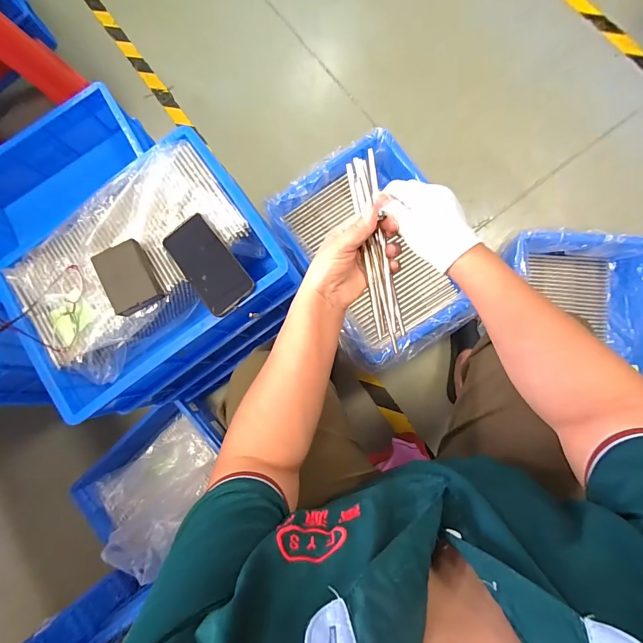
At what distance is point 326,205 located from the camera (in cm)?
75.1

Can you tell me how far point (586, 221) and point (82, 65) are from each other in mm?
1538

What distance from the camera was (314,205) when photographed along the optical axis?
0.75 metres

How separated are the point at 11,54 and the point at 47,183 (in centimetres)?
25.4

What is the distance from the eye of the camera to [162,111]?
102.1 centimetres

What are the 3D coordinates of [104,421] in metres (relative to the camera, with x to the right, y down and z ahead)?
(-0.671, 0.310, 1.056)

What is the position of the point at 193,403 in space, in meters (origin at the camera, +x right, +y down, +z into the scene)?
(-0.308, 0.198, 0.824)

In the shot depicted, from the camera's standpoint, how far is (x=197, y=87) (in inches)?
40.45

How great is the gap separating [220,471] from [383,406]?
22.35 inches

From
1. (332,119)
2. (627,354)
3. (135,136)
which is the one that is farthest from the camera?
(332,119)

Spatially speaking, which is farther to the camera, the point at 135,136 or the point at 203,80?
the point at 203,80

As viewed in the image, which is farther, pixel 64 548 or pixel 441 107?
pixel 64 548

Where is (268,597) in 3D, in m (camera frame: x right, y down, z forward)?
(-0.031, 0.160, 0.198)

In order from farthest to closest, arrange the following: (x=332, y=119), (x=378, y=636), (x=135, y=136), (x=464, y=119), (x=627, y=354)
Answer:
(x=332, y=119) → (x=464, y=119) → (x=627, y=354) → (x=135, y=136) → (x=378, y=636)

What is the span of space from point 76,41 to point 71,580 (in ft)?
5.40

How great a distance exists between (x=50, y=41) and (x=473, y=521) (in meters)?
1.63

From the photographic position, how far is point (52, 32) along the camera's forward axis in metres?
1.09

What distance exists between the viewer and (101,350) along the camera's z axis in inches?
21.54

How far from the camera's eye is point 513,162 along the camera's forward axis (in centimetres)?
85.5

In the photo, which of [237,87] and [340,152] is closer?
[340,152]

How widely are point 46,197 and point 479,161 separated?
106.6 centimetres

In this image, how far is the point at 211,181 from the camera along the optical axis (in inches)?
21.24

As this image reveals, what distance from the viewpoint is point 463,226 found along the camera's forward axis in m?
0.36
